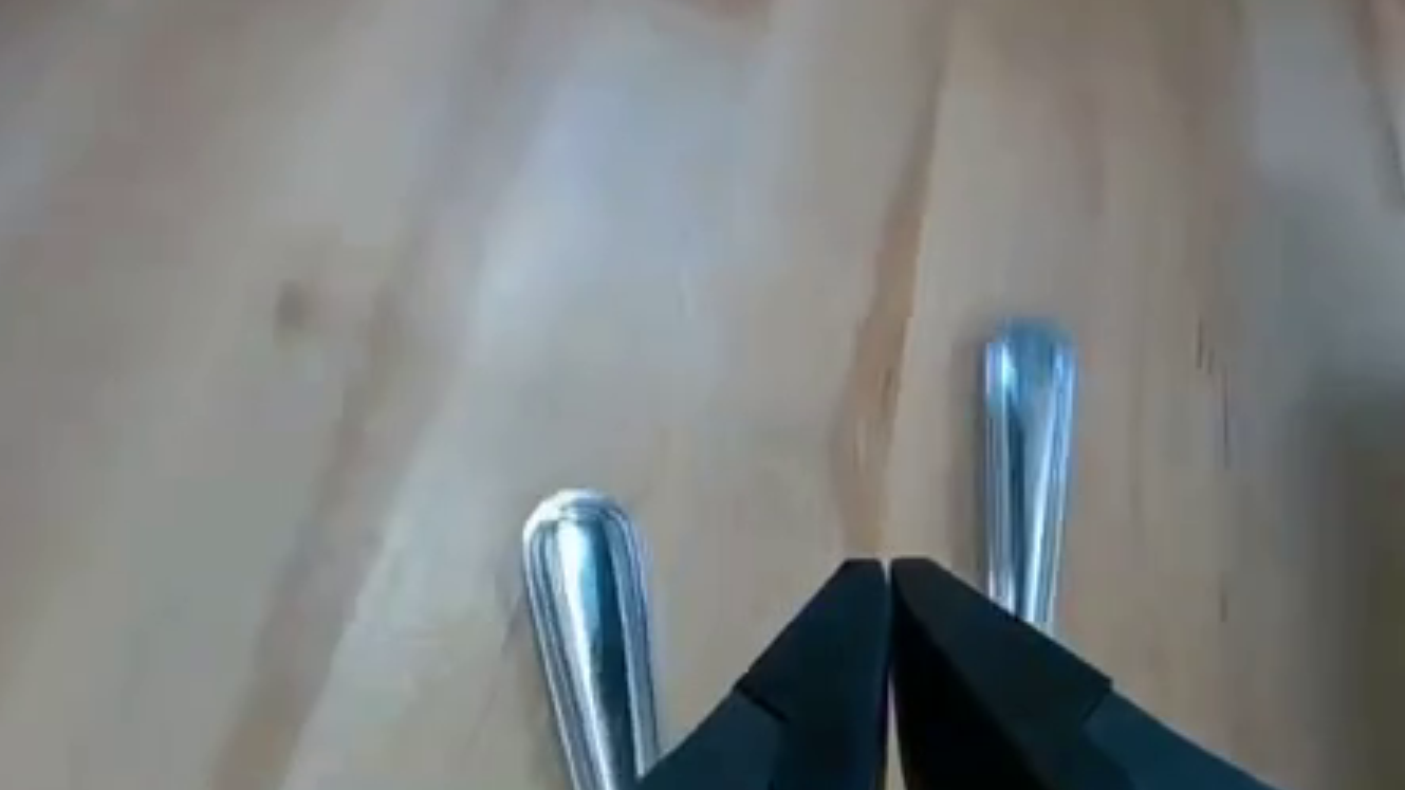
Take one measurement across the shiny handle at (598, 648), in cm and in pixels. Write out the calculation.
Physical span: about 1.8 cm
Opposite edges: (541, 656), (648, 643)
Apparent span = sqrt((648 - 541)^2 + (656 - 643)^2) = 108 px
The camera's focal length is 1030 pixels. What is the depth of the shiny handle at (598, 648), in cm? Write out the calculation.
Distance = focal length * physical span / apparent span = 1030 * 1.8 / 108 = 17.2 cm
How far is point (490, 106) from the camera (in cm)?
23.0
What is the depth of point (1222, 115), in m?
0.277
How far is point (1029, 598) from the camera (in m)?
0.200
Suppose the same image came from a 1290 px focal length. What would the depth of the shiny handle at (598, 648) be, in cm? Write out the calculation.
Distance = focal length * physical span / apparent span = 1290 * 1.8 / 108 = 21.5 cm
